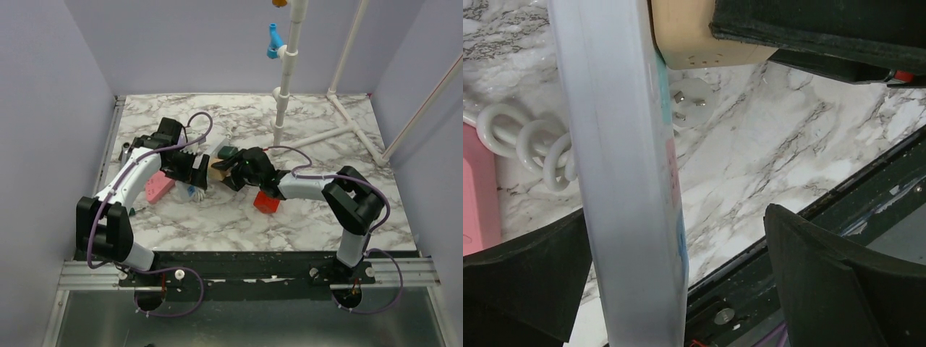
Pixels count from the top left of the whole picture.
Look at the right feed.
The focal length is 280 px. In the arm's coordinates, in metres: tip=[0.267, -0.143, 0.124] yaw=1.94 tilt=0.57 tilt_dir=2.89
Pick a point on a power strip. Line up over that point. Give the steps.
Power strip: at (619, 180)
Where the gripper would land: (644, 148)
Offset right in the picture ≈ -0.034 m
Offset up in the picture ≈ 0.038 m (measured in the arm's xy plane; from this camera angle, the point appears below the landing spot)
Picture right, in the arm's axes = (cos(yaw), sin(yaw)) = (cos(1.94), sin(1.94)) = (-0.361, 0.933)
Picture up, in the arm's axes = (-sin(yaw), cos(yaw)) = (-0.933, -0.361)
Move = offset right × picture right + offset up × picture up = -0.034 × (-0.361, 0.933) + 0.038 × (-0.933, -0.361) = (-0.023, -0.045) m
Target = tip + move = (0.267, -0.143) + (-0.023, -0.045) = (0.244, -0.188) m
Length of the move = √((-0.023)² + (-0.045)²) = 0.051 m
Lined up before the move (within 0.02 m)? 0.051 ≥ 0.02, so no
